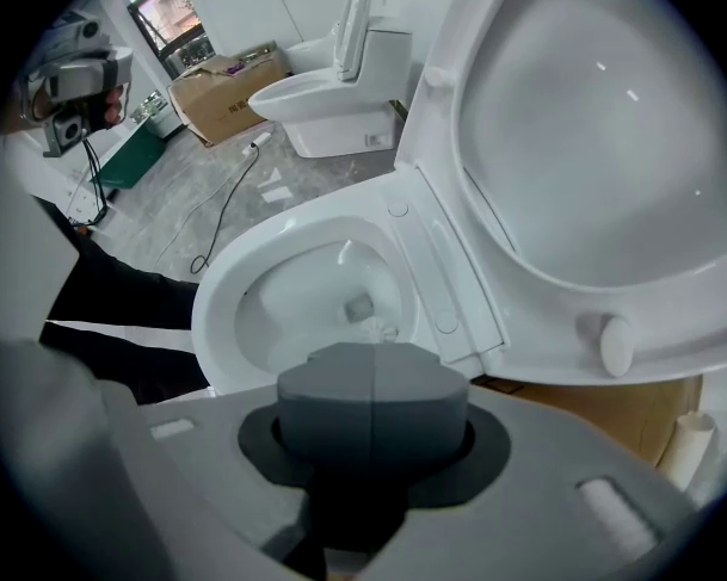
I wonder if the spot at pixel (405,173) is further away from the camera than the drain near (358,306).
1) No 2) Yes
1
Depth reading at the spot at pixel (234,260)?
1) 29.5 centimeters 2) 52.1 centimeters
1
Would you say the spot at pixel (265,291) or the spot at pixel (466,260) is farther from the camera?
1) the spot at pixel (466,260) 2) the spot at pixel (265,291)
2
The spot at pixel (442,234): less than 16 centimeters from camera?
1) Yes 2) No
2
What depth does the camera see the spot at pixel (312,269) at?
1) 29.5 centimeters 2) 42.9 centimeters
2
